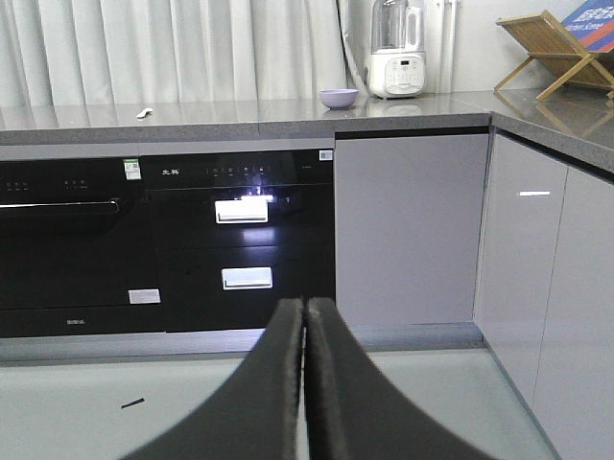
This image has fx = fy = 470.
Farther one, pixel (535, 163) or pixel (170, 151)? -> Pixel (170, 151).
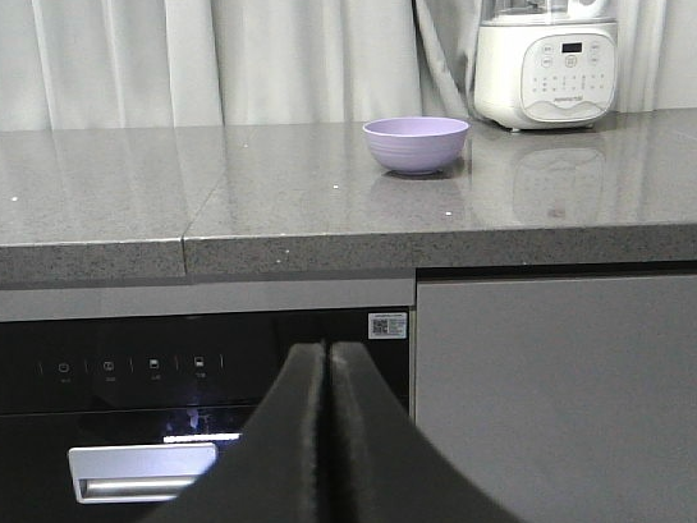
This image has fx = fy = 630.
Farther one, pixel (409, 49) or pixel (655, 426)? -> Pixel (409, 49).
